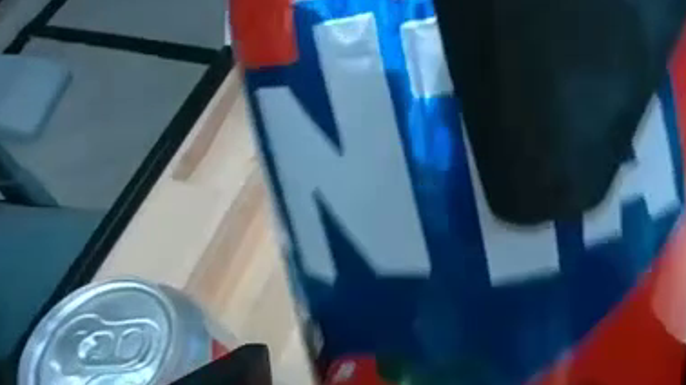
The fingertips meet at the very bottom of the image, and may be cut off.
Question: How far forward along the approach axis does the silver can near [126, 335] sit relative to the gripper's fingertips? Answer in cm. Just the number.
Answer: 8

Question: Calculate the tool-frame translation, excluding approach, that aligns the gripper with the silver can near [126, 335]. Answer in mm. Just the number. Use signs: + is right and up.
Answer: (-112, -32)

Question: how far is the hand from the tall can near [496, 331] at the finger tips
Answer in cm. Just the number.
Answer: 5

